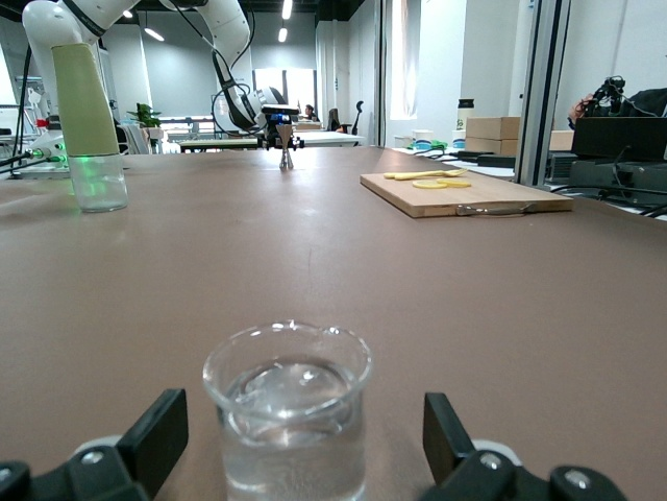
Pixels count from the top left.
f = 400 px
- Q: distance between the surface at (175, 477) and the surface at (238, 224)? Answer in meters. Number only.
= 0.391
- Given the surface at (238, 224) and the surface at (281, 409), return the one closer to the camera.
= surface at (281, 409)
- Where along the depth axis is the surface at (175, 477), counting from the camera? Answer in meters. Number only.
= 0.150
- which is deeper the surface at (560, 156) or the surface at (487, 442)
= surface at (560, 156)
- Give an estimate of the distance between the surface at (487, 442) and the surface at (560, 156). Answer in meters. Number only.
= 0.792
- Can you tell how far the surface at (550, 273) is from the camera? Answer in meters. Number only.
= 0.337
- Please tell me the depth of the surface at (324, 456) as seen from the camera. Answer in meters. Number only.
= 0.154
